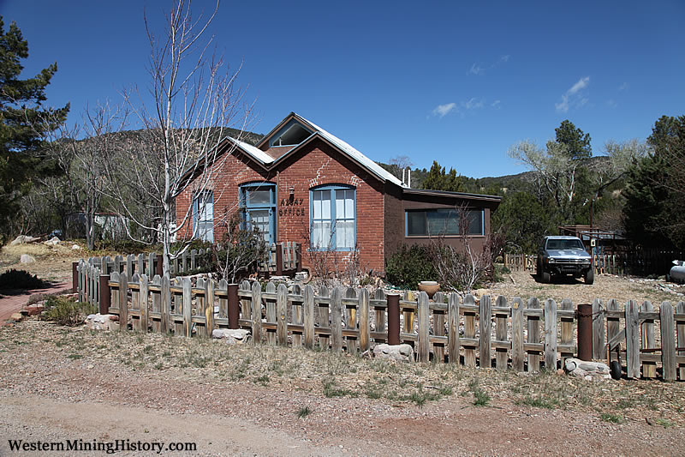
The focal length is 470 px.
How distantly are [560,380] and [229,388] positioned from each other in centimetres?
405

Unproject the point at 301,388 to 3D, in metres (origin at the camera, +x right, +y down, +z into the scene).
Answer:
(-0.46, 1.83, 5.41)

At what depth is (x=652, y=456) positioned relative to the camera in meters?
3.84

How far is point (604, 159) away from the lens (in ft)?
210

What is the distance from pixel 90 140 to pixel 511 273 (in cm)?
2214

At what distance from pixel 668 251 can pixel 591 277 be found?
243 inches

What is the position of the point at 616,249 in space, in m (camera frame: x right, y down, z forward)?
(13.04, 1.02, 22.59)

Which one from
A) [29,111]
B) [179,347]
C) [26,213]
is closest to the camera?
[179,347]

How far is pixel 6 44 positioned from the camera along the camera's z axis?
17.2 m

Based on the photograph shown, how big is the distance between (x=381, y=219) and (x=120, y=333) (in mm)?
9904

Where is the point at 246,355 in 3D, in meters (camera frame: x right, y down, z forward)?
(-1.37, 1.81, 6.75)

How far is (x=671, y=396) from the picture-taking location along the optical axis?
5.41m

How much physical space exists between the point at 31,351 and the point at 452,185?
2922 cm

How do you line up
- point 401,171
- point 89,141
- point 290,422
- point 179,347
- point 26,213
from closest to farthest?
point 290,422, point 179,347, point 89,141, point 26,213, point 401,171

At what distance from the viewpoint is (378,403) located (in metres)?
4.98

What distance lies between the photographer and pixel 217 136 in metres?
11.4

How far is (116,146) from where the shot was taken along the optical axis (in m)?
22.2

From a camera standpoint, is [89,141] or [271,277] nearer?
[271,277]

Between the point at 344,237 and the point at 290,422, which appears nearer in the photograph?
the point at 290,422

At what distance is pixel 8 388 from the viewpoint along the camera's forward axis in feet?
17.6

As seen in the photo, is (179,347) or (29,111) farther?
(29,111)

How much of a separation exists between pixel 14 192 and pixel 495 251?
51.2ft

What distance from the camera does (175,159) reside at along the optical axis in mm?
9656
